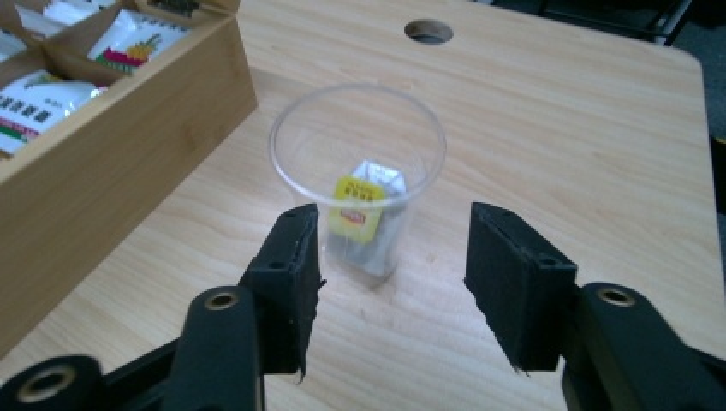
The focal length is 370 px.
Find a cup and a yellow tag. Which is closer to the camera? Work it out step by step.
Cup: at (357, 124), depth ≈ 17.2 cm
Yellow tag: at (353, 221), depth ≈ 13.5 cm
Depths: 13.5 < 17.2
Closer to the camera: yellow tag
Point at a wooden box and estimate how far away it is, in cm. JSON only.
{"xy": [91, 175], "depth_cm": 19.2}
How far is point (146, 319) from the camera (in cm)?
19.7
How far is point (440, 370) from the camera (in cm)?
18.6
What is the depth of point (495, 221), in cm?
8.5
